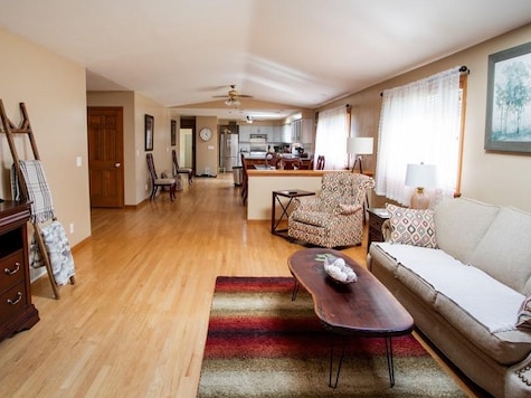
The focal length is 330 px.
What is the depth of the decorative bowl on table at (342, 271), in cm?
229.3
